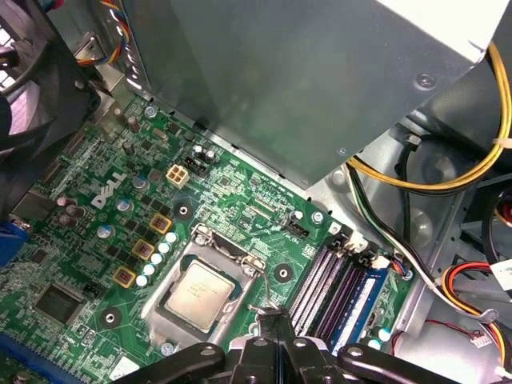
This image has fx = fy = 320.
**Question:** Using a camera-centered coordinate system with x right, y down, z forward, where is the cpu, in centimeters?
**Answer:** (-3.3, 5.7, 18.8)

